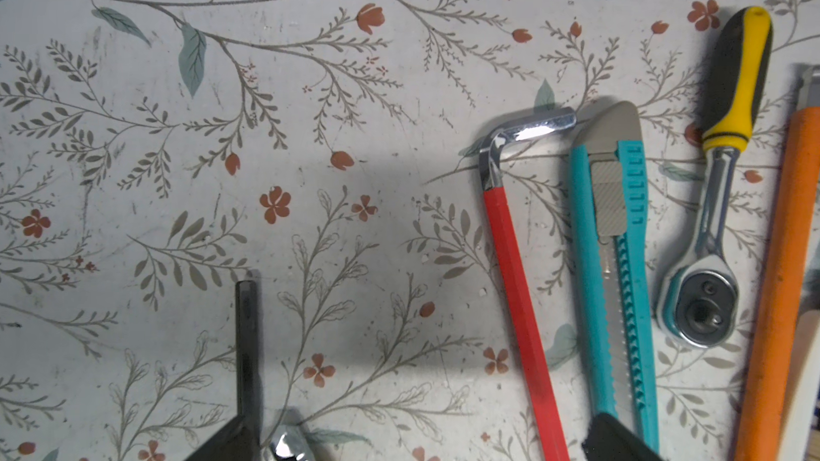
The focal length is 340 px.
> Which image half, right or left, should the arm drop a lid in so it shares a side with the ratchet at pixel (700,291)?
right
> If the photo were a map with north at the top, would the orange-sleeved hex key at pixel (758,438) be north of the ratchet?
no
